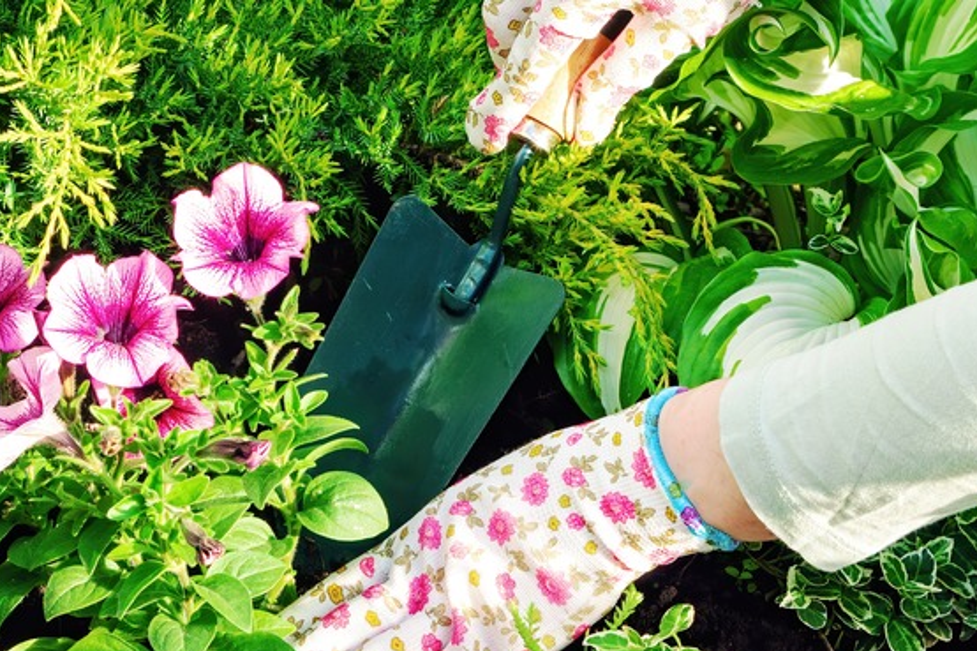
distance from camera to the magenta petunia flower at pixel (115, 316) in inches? about 30.7 inches
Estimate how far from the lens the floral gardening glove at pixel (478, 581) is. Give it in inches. about 34.3 inches
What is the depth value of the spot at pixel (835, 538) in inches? about 31.9 inches
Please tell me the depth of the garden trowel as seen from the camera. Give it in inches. about 39.7 inches
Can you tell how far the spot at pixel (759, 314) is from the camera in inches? about 39.0 inches
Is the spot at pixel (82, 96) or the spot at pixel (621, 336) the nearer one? the spot at pixel (82, 96)
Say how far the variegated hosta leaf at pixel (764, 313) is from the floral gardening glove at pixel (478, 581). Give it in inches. about 8.6 inches
